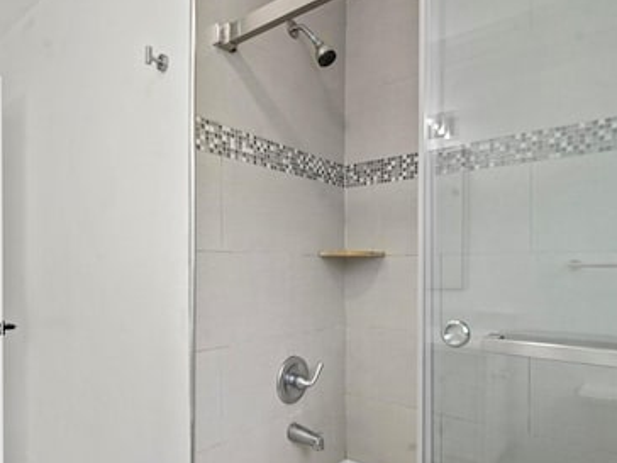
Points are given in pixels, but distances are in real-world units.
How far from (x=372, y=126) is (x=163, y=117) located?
0.89 m

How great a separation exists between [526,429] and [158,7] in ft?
5.60

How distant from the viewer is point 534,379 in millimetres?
1191

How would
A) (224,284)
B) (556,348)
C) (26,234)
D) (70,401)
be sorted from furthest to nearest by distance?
(26,234), (70,401), (224,284), (556,348)

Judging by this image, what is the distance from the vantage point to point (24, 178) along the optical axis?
7.14 ft

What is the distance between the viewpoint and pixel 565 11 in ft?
3.84

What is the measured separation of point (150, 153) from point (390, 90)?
3.34 ft

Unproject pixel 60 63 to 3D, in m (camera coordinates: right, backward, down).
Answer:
(-1.06, -1.95, -0.71)

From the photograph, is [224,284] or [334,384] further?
[334,384]

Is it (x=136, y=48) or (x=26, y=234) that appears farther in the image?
(x=26, y=234)

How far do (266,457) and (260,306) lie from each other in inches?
21.2

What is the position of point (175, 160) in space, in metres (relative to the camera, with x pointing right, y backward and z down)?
(-0.41, -1.37, -0.21)

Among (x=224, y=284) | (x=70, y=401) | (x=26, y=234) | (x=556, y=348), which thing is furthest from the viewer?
(x=26, y=234)

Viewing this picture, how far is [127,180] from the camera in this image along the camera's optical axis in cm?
155

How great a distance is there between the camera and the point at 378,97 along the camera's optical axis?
1.92 metres

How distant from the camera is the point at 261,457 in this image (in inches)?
57.6

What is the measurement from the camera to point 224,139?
1428mm

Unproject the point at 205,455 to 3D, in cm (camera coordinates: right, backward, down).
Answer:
(-31, -128, 69)

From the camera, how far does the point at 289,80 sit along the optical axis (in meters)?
1.72

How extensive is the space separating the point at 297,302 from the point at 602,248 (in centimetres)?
99

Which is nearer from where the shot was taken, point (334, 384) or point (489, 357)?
point (489, 357)

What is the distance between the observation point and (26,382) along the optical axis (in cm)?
207

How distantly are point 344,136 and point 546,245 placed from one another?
108 cm
